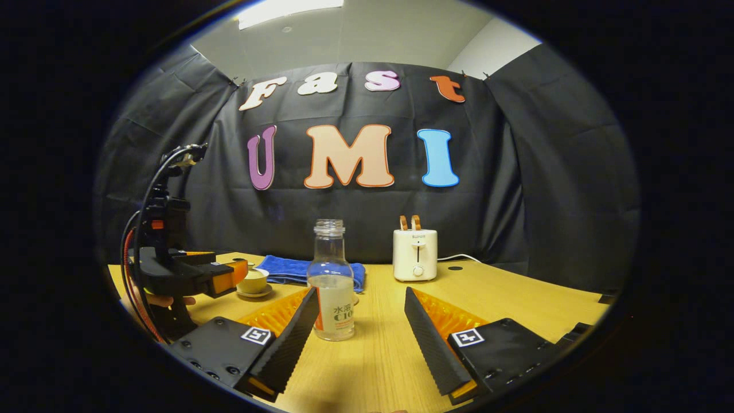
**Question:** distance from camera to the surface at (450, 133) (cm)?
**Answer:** 71.7

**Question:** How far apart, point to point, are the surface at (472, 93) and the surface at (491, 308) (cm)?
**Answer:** 117.2

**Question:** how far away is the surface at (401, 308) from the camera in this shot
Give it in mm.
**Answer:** 313

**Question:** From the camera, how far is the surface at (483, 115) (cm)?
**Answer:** 70.3

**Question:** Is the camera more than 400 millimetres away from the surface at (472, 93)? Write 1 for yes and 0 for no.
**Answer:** 1

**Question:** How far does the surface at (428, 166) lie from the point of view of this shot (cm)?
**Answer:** 70.6

